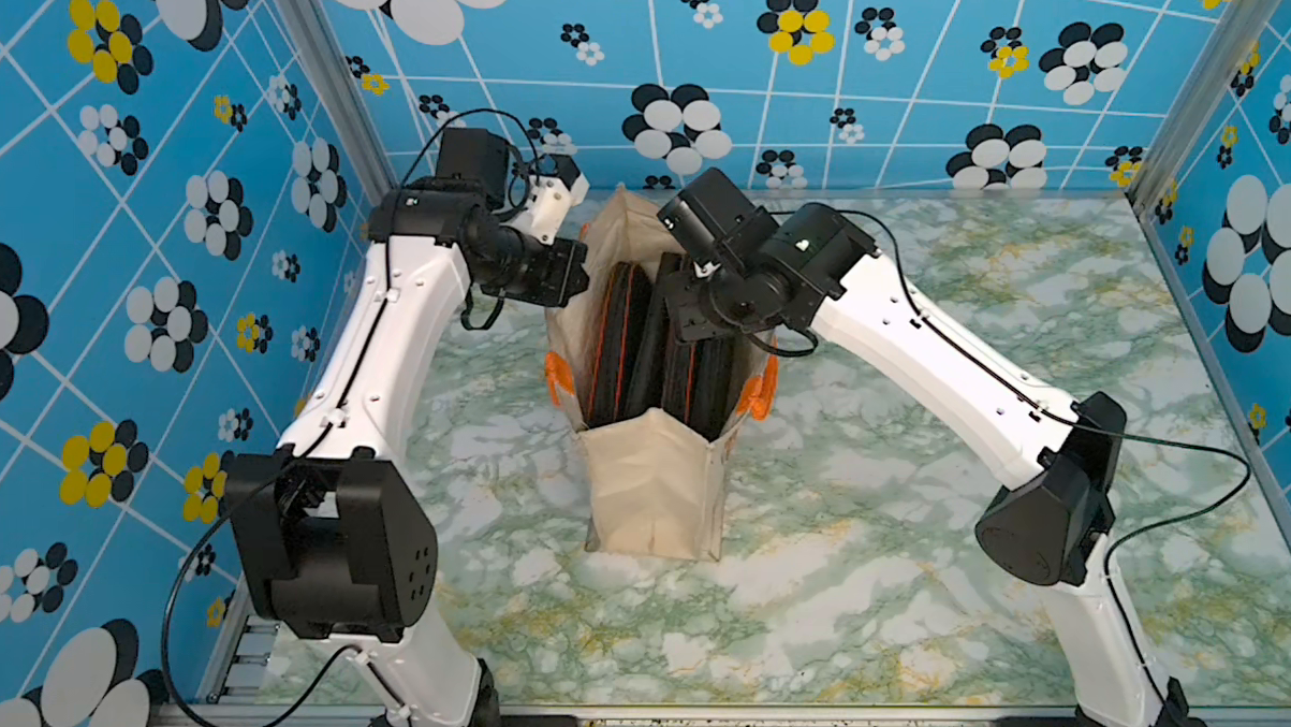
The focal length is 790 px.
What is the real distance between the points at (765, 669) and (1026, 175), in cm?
83.0
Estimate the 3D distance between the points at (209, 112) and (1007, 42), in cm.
97.6
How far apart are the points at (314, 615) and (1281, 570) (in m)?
0.95
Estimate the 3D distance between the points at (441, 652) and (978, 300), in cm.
79.9
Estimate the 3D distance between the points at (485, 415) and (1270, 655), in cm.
90.5
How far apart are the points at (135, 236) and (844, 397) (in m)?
0.78
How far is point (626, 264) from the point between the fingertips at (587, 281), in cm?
9.0
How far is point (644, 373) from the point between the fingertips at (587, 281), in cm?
11.5
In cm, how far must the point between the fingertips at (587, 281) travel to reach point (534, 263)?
12.3
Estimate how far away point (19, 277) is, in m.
0.62
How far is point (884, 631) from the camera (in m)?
0.83
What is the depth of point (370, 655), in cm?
52.2
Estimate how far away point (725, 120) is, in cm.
117.4
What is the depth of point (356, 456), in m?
0.46
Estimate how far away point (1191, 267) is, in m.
1.15
